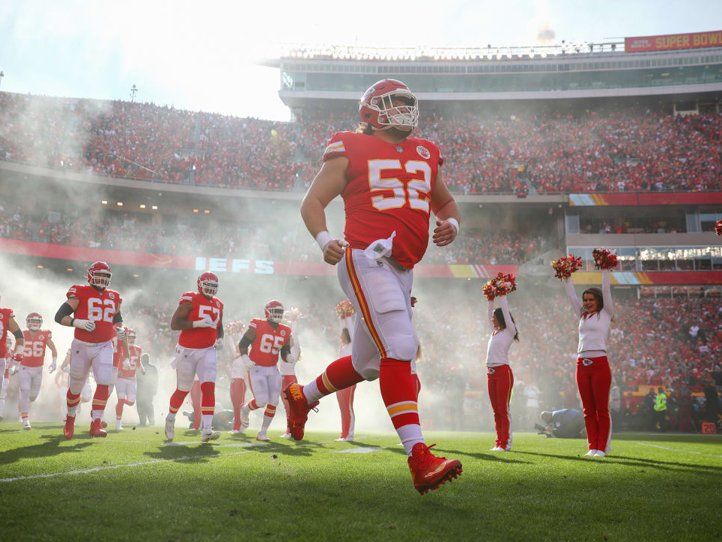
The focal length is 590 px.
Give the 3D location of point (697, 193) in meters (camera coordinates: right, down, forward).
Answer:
(18.86, -4.37, 33.33)

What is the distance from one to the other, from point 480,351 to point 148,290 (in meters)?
19.5

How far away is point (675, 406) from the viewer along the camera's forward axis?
18.8 metres

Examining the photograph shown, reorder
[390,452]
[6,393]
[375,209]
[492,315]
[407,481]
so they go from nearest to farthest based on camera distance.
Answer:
[375,209] → [407,481] → [390,452] → [492,315] → [6,393]

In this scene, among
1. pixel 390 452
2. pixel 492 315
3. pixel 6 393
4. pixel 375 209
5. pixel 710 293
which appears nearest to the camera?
pixel 375 209

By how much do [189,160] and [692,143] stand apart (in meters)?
30.7

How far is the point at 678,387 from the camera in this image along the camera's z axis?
23235mm

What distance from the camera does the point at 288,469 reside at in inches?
197

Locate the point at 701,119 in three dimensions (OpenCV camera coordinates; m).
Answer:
(22.00, -9.80, 38.43)

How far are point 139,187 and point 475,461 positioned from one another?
29945 millimetres

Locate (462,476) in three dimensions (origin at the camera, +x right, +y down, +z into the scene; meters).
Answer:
(0.84, 1.70, 4.87)

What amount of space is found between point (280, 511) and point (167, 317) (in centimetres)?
2892

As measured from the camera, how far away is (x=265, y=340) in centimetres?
1041

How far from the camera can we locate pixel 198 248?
32918mm

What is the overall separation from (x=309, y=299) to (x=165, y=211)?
35.7 ft

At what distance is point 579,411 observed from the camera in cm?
1354

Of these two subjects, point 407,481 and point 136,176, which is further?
point 136,176

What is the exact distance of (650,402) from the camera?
18.8 meters

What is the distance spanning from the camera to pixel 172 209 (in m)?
36.6

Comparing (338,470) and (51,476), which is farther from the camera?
(338,470)

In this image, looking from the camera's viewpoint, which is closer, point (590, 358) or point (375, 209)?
point (375, 209)

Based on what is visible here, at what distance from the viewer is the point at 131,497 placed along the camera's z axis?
11.2 feet

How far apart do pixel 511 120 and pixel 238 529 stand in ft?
139
